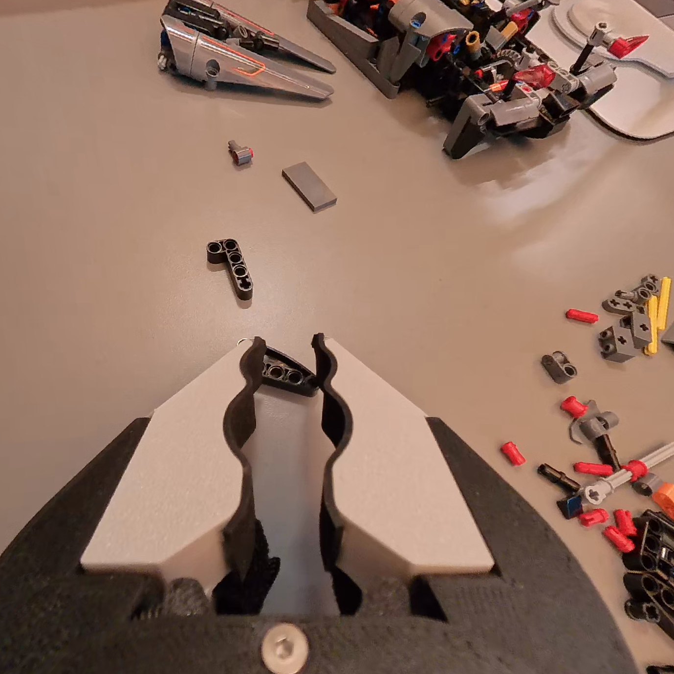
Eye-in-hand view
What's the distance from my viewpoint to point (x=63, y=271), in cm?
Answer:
17 centimeters
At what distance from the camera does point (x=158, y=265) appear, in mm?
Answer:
185 millimeters
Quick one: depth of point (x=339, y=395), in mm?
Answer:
101 millimeters
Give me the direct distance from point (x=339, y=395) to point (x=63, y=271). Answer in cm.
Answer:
15 centimeters
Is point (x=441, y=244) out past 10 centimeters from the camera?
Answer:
Yes
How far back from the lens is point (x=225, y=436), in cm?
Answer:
8 centimeters
